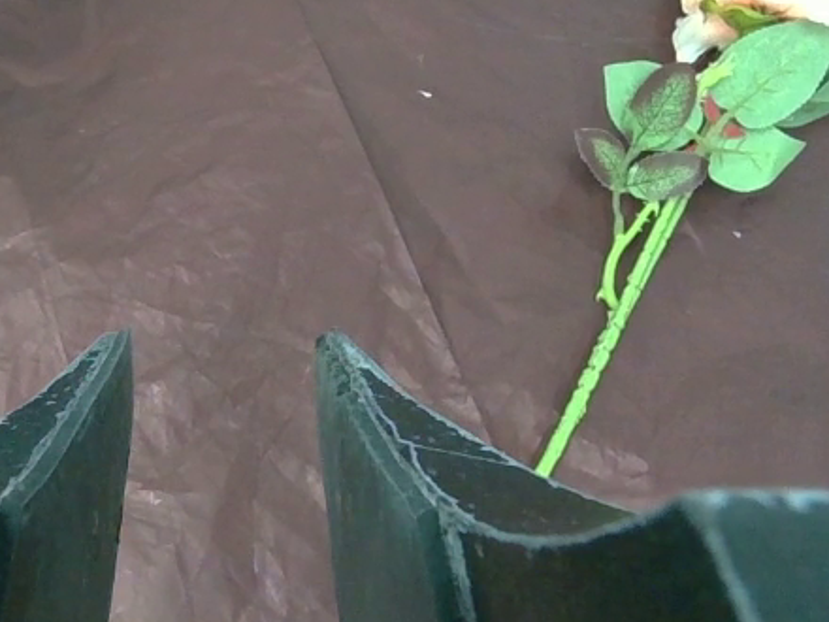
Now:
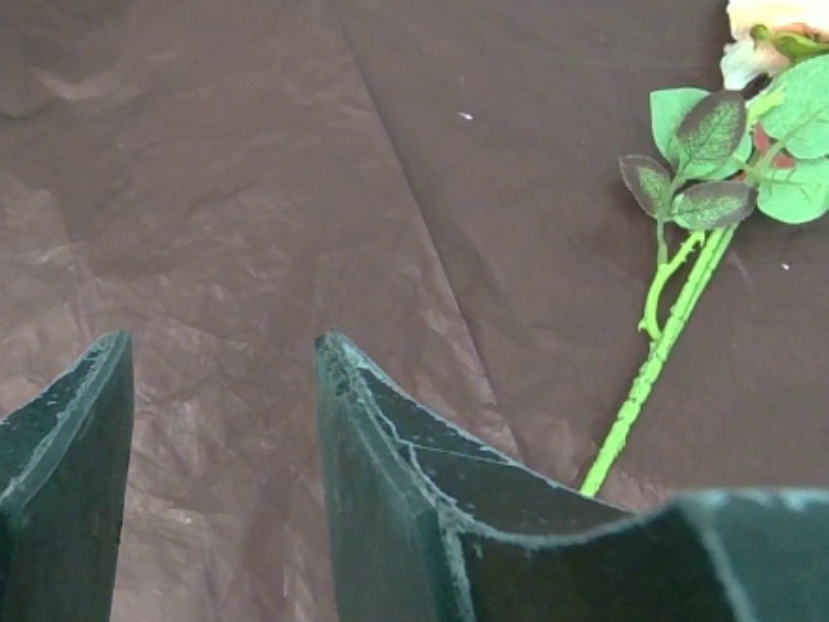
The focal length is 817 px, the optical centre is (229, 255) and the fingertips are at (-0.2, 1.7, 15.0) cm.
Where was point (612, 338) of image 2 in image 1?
[571, 309]
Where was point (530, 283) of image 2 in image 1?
[491, 257]
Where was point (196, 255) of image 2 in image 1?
[160, 238]
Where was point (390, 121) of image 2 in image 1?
[351, 100]
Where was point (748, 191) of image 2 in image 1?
[700, 161]
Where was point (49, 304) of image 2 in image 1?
[14, 290]
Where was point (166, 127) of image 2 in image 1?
[127, 111]
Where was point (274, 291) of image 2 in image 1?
[238, 271]
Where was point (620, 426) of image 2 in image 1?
[581, 394]
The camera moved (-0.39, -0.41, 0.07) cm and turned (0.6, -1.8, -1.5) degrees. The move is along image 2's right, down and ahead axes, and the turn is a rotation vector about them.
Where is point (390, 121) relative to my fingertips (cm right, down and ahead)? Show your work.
In image 1: (351, 100)
Lens distortion: small
Corrected for the turn = (351, 100) rotated by (-0.6, 1.8, 1.5) degrees = (381, 112)
Shift in x = 381 − 390 = -9 px, too small to triangulate
Depth ≈ 35.5 cm
Right of the camera = (x − centre x) × depth / focal length = (390 − 229) × 35.5 / 817 = 7.0 cm
Down from the camera = (y − centre y) × depth / focal length = (121 − 255) × 35.5 / 817 = -5.8 cm
From the fingertips = (right, down, depth) − fingertips = (7.0, -5.8, 35.5) − (-0.2, 1.7, 15.0) = (7.2, -7.5, 20.5) cm
If I closed now, would that point be between the fingertips? no
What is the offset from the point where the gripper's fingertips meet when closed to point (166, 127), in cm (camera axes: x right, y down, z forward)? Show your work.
In image 1: (127, 111)
Lens distortion: small, but there's too little parallax to triangulate reliably
Depth ≈ 35.8 cm
Right of the camera = (x − centre x) × depth / focal length = (166 − 229) × 35.8 / 817 = -2.8 cm
Down from the camera = (y − centre y) × depth / focal length = (127 − 255) × 35.8 / 817 = -5.6 cm
From the fingertips = (right, down, depth) − fingertips = (-2.8, -5.6, 35.8) − (-0.2, 1.7, 15.0) = (-2.6, -7.3, 20.8) cm
If I closed now, would that point be between the fingertips? no
